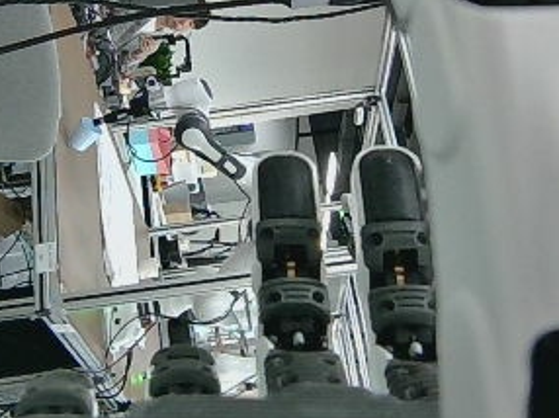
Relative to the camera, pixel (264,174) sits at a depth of 0.231 m.
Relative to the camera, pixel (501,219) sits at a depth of 0.086 m.
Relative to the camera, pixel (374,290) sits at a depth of 0.216 m.
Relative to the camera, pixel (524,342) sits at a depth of 0.085 m.
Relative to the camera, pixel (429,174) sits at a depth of 0.095 m.
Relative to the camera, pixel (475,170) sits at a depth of 0.089 m.
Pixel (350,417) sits 0.111 m from the camera.
